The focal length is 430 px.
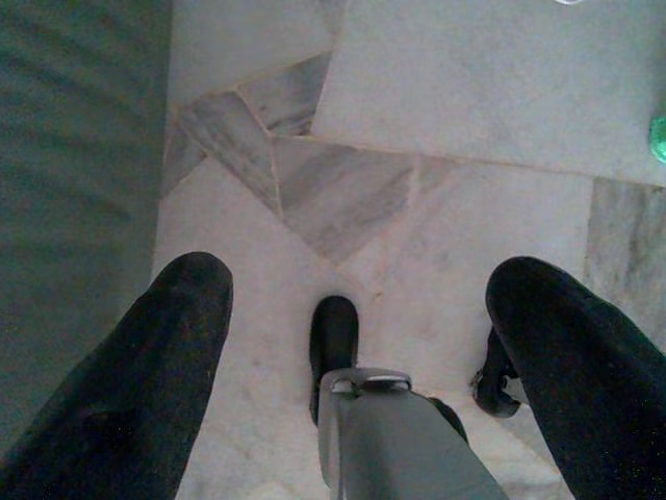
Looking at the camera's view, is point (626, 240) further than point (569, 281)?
Yes

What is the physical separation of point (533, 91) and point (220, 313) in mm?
690

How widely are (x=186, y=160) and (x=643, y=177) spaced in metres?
0.707

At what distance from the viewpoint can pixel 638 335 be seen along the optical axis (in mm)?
68

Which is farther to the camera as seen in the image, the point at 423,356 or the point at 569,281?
the point at 423,356

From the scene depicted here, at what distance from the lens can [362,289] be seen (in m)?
0.649

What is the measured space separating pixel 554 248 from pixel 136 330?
0.702 meters

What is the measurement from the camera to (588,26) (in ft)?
2.094

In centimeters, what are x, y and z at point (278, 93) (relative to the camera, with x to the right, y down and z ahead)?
(-8.1, -23.3, 62.8)

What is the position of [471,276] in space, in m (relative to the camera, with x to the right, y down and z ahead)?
(0.215, 0.041, 0.657)

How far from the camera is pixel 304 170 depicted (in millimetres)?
636

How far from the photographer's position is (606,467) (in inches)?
2.55

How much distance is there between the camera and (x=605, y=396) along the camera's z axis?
6.5 cm

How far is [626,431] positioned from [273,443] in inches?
26.08

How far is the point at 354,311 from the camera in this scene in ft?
2.093

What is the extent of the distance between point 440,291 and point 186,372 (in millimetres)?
615

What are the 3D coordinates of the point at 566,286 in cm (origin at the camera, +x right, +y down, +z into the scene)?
(4.5, 0.7, 8.2)

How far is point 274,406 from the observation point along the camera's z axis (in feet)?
2.124

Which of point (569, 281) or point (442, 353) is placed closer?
point (569, 281)

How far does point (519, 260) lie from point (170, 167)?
61.7 cm

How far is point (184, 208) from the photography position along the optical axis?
24.88 inches
